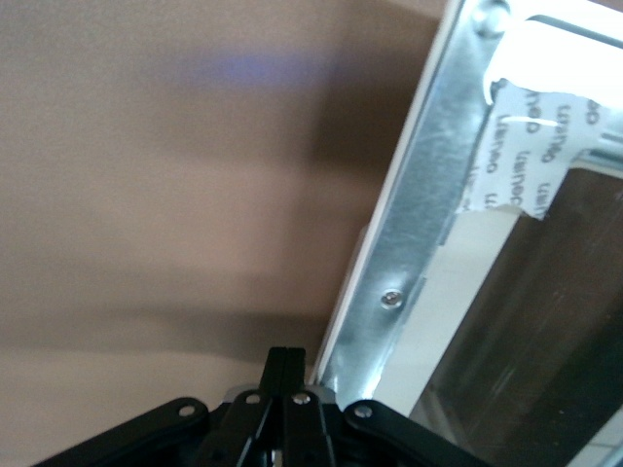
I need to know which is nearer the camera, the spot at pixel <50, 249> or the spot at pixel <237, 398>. The spot at pixel <237, 398>, by the look of it.
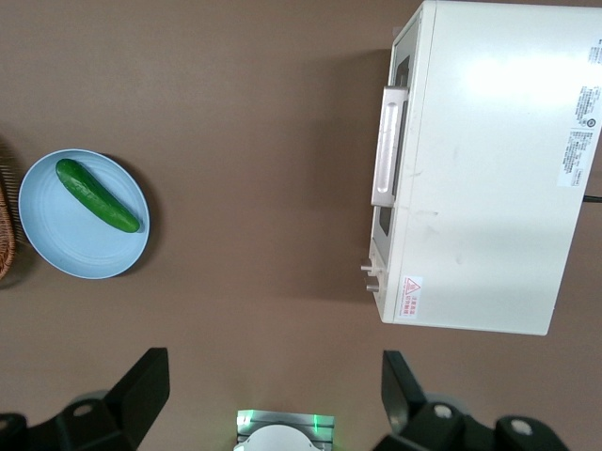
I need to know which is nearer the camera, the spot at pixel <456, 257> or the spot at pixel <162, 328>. The spot at pixel <456, 257>, by the look of it.
